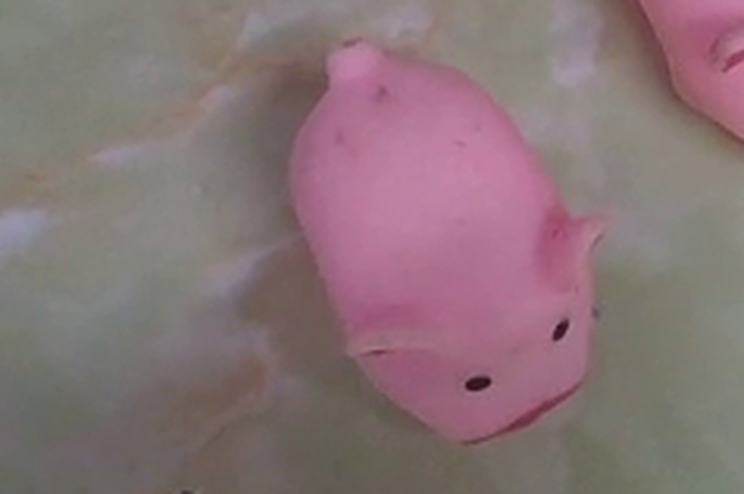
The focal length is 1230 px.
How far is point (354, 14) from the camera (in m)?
0.172
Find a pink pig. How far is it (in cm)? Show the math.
Location: (451, 248)
Endpoints: (313, 110), (573, 393)
Size in the image = √((573 - 313)² + (393 - 110)²) = 384 px
True size ≈ 4.6 cm
Depth = focal length × true size / size in the image = 1230 × 4.6 / 384 = 14.7 cm
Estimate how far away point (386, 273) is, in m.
0.139
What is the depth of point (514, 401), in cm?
14.2
